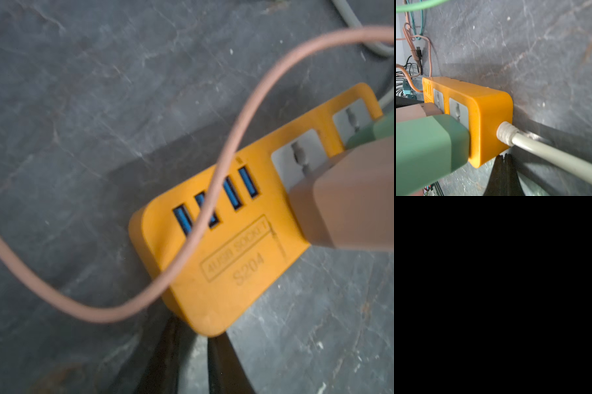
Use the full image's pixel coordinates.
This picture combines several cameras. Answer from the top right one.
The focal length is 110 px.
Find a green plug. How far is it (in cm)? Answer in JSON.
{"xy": [417, 145], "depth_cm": 6.0}
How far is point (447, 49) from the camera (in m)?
0.160
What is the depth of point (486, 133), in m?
0.071
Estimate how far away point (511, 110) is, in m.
0.084
